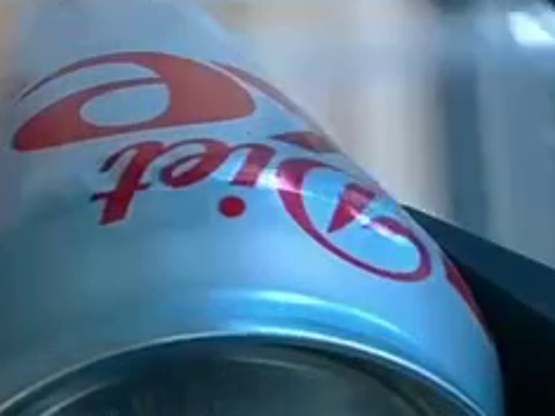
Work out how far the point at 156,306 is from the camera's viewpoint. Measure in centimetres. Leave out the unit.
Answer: 6
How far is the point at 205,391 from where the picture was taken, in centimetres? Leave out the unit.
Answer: 7
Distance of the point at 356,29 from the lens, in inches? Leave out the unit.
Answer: 18
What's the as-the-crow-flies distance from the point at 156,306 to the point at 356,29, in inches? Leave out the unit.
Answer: 16
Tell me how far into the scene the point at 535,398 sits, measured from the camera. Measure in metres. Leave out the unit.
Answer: 0.08
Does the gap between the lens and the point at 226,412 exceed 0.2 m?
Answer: nope
